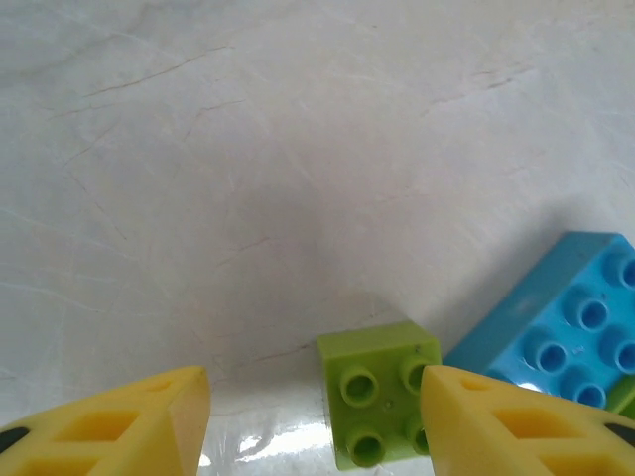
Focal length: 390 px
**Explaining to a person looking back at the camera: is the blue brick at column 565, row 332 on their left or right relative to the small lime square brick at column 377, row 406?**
Left.

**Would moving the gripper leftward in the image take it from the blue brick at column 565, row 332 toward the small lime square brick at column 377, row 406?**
Yes.

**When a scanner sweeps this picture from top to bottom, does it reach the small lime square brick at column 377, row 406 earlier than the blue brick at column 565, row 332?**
No.

